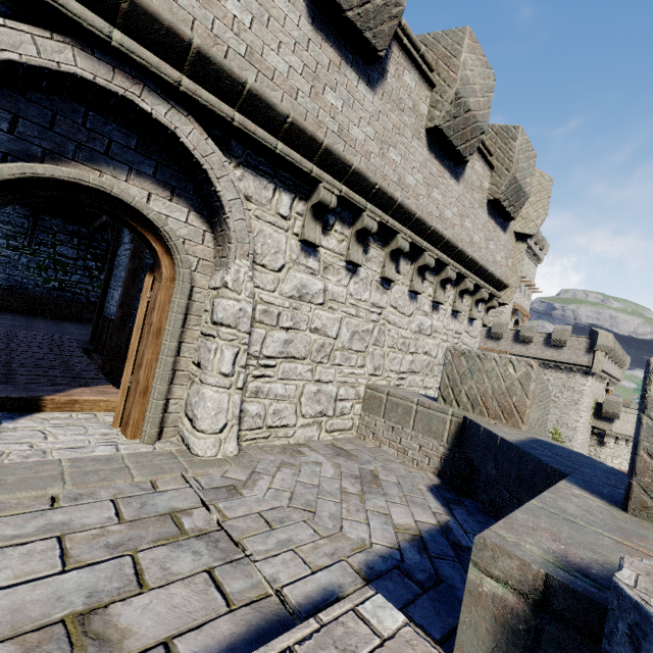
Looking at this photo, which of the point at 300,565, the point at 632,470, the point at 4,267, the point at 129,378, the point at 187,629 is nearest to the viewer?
the point at 187,629

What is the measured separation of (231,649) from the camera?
1.77 meters

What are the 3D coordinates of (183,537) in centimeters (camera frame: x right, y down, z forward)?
(-112, 165, 256)

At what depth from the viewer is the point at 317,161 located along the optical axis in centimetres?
464

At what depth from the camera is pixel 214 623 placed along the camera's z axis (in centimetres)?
189

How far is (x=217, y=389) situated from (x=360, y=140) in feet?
13.8

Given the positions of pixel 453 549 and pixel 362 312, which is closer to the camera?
pixel 453 549

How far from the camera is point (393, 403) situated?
5812 millimetres

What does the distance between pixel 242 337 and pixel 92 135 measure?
266 centimetres

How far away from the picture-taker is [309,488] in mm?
3758

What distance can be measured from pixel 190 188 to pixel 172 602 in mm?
4133

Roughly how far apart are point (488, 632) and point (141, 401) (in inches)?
161

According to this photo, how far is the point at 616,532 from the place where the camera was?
1.68 m

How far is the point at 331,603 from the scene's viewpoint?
2.21m

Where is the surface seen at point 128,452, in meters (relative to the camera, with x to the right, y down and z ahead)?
(-2.26, 1.43, 3.71)

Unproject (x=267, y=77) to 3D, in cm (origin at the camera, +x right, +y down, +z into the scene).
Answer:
(-70, -297, 388)

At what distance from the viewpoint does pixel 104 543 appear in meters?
2.36

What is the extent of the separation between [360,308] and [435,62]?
487 centimetres

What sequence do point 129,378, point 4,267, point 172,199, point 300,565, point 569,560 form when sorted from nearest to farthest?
point 569,560 → point 300,565 → point 172,199 → point 129,378 → point 4,267

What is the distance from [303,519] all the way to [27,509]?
2189 millimetres

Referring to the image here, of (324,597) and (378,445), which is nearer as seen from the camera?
(324,597)

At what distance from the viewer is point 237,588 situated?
85.4 inches

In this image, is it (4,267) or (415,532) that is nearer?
(415,532)
